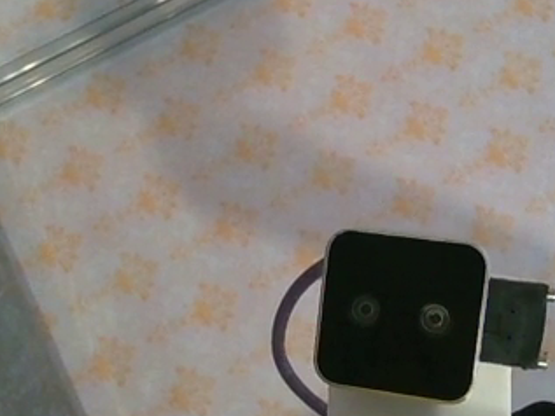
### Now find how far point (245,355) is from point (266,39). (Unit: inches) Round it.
About 14in.

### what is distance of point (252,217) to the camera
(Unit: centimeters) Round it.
About 77cm.

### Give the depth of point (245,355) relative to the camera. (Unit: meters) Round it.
About 0.73m.

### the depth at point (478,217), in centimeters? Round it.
About 74cm.

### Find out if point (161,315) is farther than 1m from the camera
Nope.

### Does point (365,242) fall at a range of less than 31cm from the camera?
Yep.

